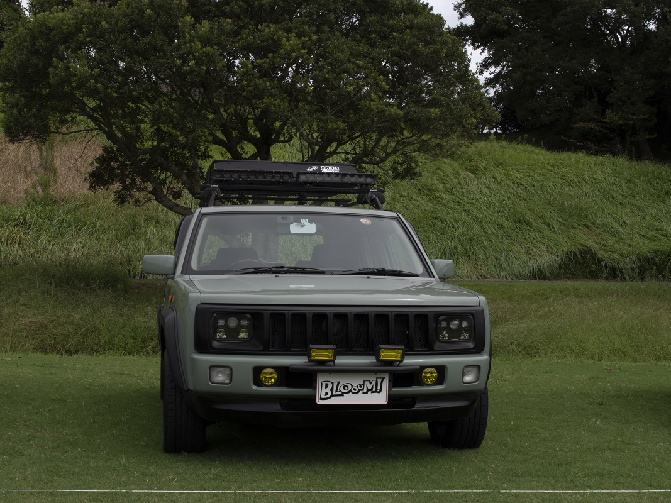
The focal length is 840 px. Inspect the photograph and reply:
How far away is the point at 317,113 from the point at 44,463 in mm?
11250

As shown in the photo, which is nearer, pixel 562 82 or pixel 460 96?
pixel 460 96

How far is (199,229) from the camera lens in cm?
654

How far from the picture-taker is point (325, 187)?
791 cm

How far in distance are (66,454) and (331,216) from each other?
8.79 feet

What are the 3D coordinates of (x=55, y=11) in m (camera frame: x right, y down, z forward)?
(-5.39, -4.61, 16.03)

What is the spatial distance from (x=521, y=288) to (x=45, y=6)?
11763 millimetres

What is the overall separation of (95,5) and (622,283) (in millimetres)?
13837

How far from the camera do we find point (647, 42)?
40381 millimetres

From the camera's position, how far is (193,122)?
1563 cm

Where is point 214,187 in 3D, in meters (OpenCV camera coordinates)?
(-1.10, -0.58, 7.55)

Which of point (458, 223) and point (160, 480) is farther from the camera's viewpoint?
point (458, 223)

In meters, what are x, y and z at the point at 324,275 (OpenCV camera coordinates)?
(-0.08, 0.18, 6.06)

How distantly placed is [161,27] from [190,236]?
10.3 meters

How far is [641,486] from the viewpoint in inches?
198

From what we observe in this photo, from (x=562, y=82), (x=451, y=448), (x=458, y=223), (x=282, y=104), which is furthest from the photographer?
(x=562, y=82)

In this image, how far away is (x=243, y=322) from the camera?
519cm

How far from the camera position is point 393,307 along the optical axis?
5304 millimetres

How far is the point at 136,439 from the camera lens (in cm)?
612

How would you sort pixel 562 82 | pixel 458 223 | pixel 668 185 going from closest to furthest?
pixel 458 223, pixel 668 185, pixel 562 82

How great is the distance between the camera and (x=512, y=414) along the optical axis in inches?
296

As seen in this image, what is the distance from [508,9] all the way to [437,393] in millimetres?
41496

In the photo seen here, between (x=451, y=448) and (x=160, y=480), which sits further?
(x=451, y=448)
